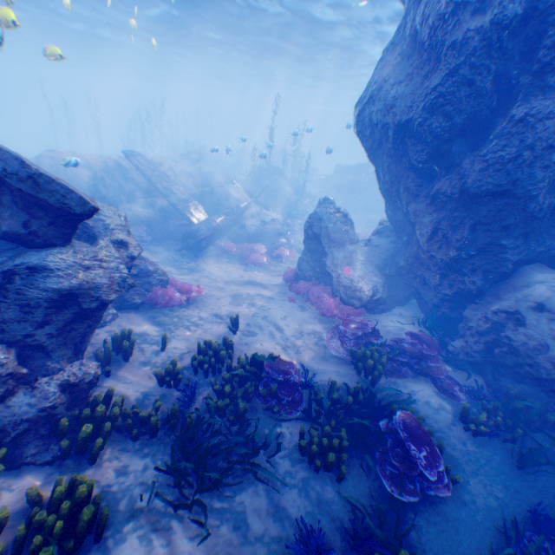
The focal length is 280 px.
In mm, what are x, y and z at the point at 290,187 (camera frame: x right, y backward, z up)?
(1443, -29797, 9637)

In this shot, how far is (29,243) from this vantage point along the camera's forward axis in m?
5.24

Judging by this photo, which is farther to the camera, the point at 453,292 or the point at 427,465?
the point at 453,292

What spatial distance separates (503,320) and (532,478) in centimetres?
354

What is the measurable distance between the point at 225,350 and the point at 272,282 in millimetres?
5715

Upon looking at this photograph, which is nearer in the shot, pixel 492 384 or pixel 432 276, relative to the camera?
pixel 492 384

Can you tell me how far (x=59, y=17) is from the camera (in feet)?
79.9

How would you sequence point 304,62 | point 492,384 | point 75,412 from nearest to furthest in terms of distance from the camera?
point 75,412, point 492,384, point 304,62

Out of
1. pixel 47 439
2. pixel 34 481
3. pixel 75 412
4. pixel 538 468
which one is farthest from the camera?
pixel 538 468

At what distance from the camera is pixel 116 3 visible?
779 inches

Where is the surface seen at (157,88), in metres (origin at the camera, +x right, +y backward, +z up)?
(-27.94, -64.56, 44.08)

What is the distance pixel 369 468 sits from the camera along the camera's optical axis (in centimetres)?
545

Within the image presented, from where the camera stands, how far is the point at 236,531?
425 cm

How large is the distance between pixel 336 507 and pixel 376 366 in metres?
3.43

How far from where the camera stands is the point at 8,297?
15.9ft

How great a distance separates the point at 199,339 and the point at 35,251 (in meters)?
4.49

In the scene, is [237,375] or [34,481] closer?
[34,481]

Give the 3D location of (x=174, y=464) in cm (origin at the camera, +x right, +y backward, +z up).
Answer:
(-169, -456, -307)

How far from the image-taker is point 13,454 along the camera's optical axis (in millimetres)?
4250

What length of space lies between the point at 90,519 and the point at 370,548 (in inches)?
159

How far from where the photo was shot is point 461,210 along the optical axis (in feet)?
25.3

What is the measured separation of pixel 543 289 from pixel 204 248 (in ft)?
44.6

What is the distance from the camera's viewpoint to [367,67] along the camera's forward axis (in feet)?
88.9
